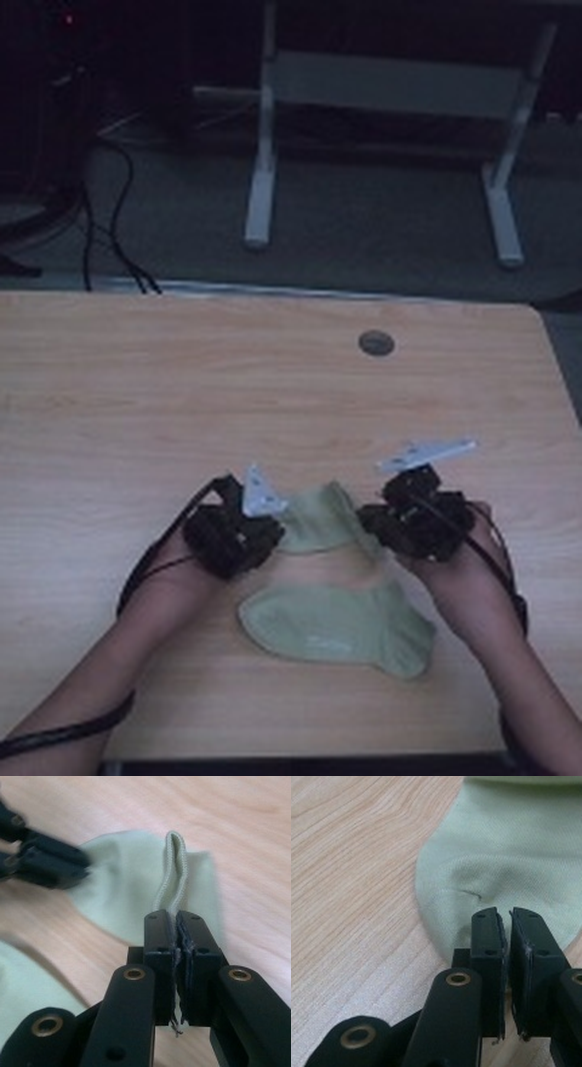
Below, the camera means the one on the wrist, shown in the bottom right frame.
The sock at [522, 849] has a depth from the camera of 12cm.
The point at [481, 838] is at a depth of 12cm.
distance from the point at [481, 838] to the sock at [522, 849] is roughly 2cm
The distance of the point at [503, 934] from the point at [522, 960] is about 1cm.
